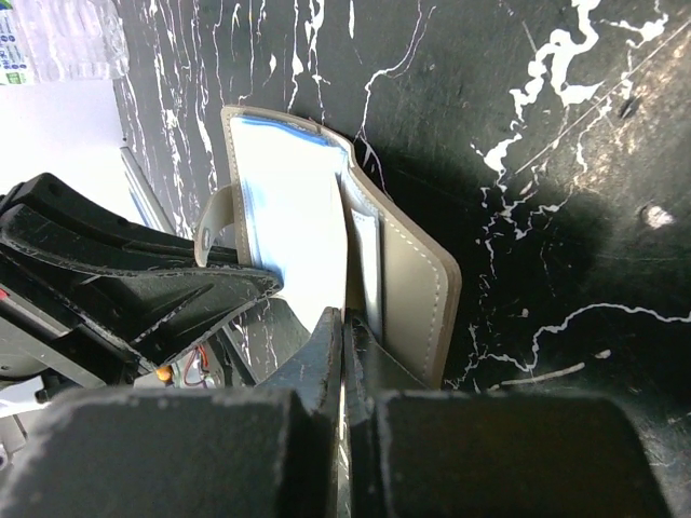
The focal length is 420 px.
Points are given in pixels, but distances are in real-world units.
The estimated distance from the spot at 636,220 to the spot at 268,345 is 26.0 cm.
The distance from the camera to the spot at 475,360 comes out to 13.0 cm.
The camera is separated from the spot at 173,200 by 42.6 cm.
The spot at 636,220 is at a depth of 8.1 cm.
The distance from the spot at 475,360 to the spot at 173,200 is 37.9 cm.
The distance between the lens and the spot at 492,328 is 12.0 cm.
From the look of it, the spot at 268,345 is 30.4 cm from the camera.
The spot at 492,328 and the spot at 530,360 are 1.3 cm apart.
